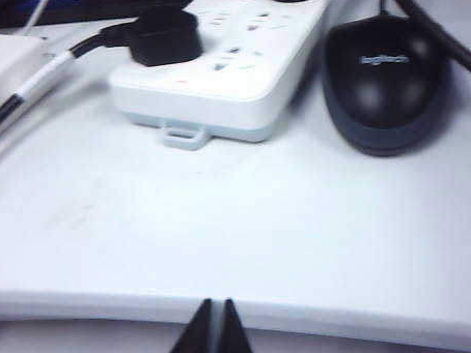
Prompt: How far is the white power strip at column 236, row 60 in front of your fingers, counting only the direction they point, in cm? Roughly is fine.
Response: 15 cm

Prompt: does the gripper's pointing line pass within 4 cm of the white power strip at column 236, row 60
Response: Yes

